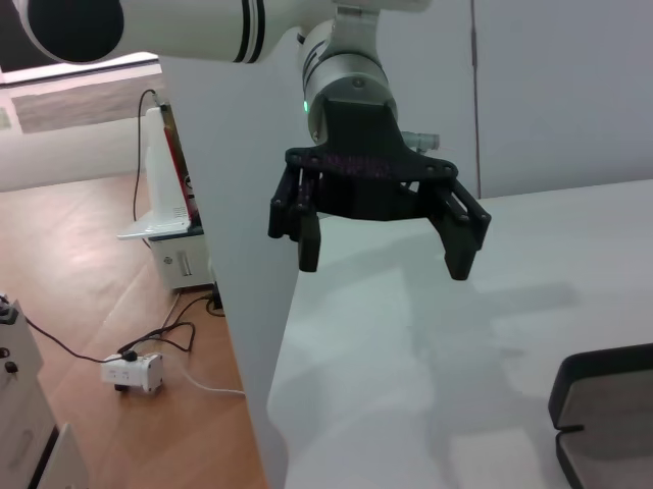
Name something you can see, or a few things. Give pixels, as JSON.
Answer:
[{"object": "case", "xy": [611, 405]}]

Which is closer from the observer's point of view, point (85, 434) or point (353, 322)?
point (353, 322)

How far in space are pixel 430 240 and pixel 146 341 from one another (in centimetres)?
151.9

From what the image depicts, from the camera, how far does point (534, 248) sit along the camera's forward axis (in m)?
0.643

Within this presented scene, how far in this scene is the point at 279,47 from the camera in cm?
75.0

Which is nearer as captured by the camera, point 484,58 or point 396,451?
point 396,451

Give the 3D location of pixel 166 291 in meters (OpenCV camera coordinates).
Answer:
(-0.635, 0.173, 2.364)

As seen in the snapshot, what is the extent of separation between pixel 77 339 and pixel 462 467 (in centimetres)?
197.5

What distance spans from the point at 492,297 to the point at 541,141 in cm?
29.2

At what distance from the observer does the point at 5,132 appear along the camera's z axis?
4.348m

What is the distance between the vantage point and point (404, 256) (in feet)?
2.193

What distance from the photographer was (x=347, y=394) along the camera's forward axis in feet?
1.540

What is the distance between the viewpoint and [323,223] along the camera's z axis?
2.574 ft

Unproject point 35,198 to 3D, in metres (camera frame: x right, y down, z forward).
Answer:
(-1.714, -0.280, 3.588)

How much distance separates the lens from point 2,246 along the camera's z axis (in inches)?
117.67

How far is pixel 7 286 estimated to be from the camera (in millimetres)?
2577

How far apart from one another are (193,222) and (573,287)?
72.84 inches

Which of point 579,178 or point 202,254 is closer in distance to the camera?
point 579,178
